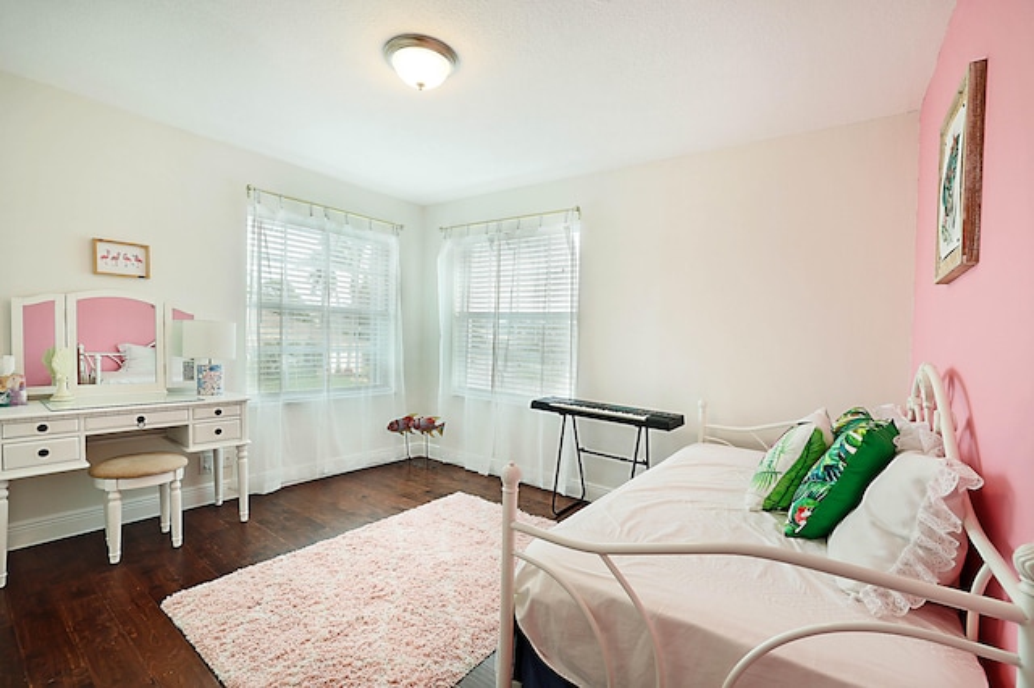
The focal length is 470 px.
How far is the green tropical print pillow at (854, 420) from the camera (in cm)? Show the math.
Endpoints: (831, 432), (870, 413)
Actual size ~ 17.5 cm
Size in the image = sqrt((870 - 831)**2 + (432 - 413)**2) = 43 px
Distance from the camera = focal length * actual size / size in the image = 470 * 17.5 / 43 = 191.3 cm
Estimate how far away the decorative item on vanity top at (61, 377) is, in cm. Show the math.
Endpoints: (59, 345), (62, 402)
Actual size ~ 31.1 cm
Size in the image = sqrt((62 - 59)**2 + (402 - 345)**2) = 57 px
Distance from the camera = focal length * actual size / size in the image = 470 * 31.1 / 57 = 256.4 cm
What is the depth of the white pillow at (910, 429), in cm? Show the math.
Endpoints: (870, 410), (944, 454)
Actual size ~ 27.5 cm
Size in the image = sqrt((944 - 870)**2 + (454 - 410)**2) = 86 px
Distance from the camera = focal length * actual size / size in the image = 470 * 27.5 / 86 = 150.3 cm
